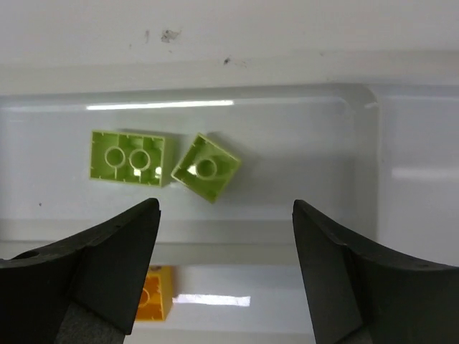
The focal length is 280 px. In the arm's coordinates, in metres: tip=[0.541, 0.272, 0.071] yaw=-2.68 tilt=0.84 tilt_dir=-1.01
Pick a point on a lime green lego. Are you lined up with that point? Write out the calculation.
Lime green lego: at (208, 168)
Where the gripper would land if lowered straight down: (234, 196)
Gap right in the picture ≈ -0.013 m
Gap up in the picture ≈ 0.019 m
Picture right, in the arm's axes = (cos(yaw), sin(yaw)) = (cos(-2.68), sin(-2.68)) = (-0.895, -0.445)
Picture up, in the arm's axes = (-sin(yaw), cos(yaw)) = (0.445, -0.895)
Move = gap right * picture right + gap up * picture up = -0.013 * (-0.895, -0.445) + 0.019 * (0.445, -0.895) = (0.020, -0.011) m
Goal = tip + move = (0.541, 0.272) + (0.020, -0.011) = (0.561, 0.261) m
Distance to move = sqrt(0.020^2 + (-0.011)^2) = 0.023 m
Lined up (within 0.02 m)? 0.023 >= 0.02, so no
